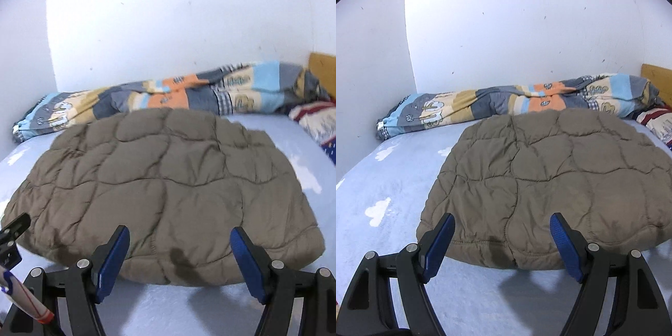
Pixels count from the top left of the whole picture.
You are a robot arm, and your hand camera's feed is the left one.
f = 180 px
(1) Between the rolled patchwork blanket seen at [160, 96] and the surface at [193, 255], what's closest to the camera? Tell me briefly.
Solution: It looks like the surface at [193, 255] is nearer.
(2) Between the brown quilted jacket seen at [166, 193] and the surface at [321, 199], what's closest to the camera? Tell me briefly.
Solution: It looks like the brown quilted jacket seen at [166, 193] is nearer.
(3) Between the surface at [251, 202] and the surface at [138, 126], what's closest to the camera? Tell me briefly.
Solution: It looks like the surface at [251, 202] is nearer.
(4) Between the surface at [80, 148] and the surface at [165, 61], what's closest to the camera? Tell me briefly.
Solution: It looks like the surface at [80, 148] is nearer.
(5) What is the distance between the rolled patchwork blanket seen at [160, 96] and the brown quilted jacket seen at [166, 193], measured point to point? I need it in cm. A rough figure will do. Tell me briefly.
Solution: Approximately 60 cm.
(6) What's the range from the camera to the surface at [199, 265]? I need it in cm. A rough figure will do. Tell me briefly.
Solution: Its depth is about 16 cm.
